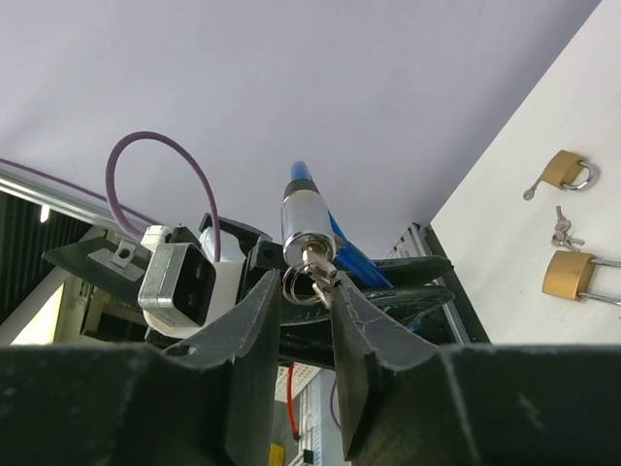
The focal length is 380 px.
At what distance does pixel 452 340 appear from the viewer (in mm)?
594

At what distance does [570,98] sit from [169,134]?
0.702 m

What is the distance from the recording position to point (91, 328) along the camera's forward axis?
161.90 inches

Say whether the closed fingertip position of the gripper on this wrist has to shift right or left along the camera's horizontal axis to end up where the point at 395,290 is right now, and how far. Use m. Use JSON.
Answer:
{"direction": "right", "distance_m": 0.051}

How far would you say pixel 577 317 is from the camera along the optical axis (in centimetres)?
42.8

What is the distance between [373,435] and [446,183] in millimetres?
810

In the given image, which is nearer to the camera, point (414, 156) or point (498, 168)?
point (498, 168)

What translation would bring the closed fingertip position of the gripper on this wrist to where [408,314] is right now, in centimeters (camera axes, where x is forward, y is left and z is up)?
(7.6, -6.1, -3.1)

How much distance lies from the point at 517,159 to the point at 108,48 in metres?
0.736

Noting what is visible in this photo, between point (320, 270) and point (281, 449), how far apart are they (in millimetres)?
3446

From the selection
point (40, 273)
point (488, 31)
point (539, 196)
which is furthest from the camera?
point (40, 273)

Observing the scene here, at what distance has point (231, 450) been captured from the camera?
0.222 feet

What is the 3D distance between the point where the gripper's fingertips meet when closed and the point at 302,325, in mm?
97

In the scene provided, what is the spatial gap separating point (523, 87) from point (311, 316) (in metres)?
0.701

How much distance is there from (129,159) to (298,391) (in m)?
0.761

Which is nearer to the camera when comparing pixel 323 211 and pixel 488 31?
pixel 323 211

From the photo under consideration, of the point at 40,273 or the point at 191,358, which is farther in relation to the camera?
the point at 40,273

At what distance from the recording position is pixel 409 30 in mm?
654

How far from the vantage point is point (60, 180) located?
81.3cm

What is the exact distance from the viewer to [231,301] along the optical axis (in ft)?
0.812

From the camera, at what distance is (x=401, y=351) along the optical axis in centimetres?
7.2

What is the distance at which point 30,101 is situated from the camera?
0.724m

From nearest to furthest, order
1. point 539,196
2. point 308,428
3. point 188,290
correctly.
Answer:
1. point 188,290
2. point 539,196
3. point 308,428

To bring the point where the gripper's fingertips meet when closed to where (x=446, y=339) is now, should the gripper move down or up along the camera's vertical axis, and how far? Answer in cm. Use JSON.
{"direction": "down", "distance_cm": 15.0}

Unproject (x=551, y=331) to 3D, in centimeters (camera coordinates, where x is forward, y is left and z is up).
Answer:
(45.1, -29.1, -11.7)

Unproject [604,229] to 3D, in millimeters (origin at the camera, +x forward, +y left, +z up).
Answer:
(437, -344, 5)

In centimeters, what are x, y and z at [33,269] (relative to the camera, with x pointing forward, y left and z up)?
(325.5, 240.4, -30.5)
